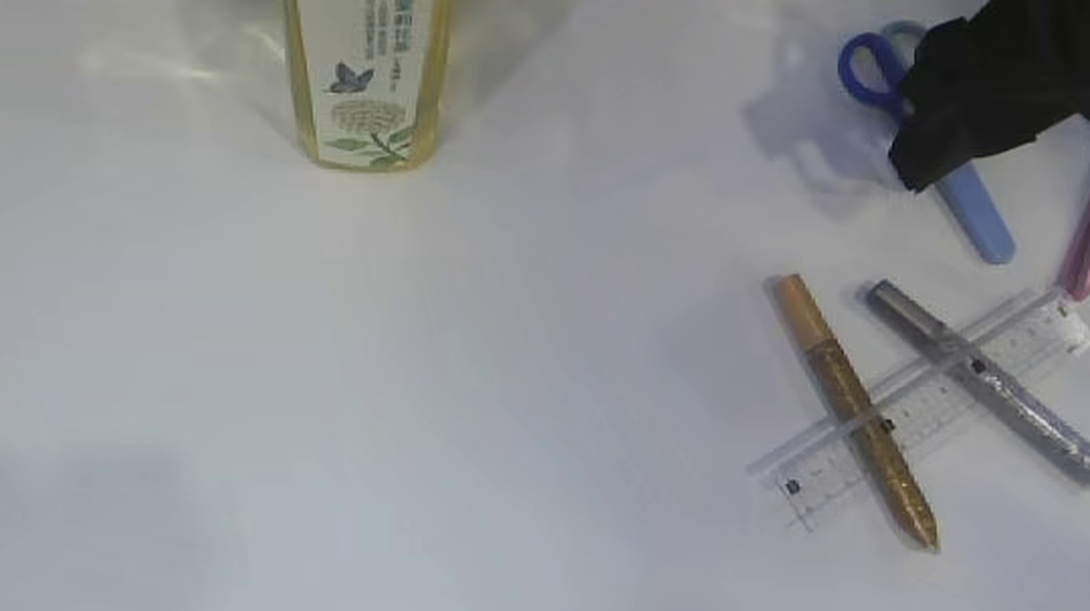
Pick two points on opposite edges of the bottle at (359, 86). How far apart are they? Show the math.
Physical span ≈ 5.7 cm
Edge pixels: (291, 86), (445, 86)
Span in pixels = 445 - 291 = 154 px
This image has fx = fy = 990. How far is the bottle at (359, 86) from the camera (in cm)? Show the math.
Distance = focal length × physical span / span in pixels = 990 × 5.7 / 154 = 36.6 cm
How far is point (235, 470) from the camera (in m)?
0.40
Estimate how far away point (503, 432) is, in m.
0.41
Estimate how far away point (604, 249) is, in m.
0.43
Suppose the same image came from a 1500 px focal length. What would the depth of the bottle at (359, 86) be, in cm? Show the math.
Distance = focal length × physical span / span in pixels = 1500 × 5.7 / 154 = 55.5 cm
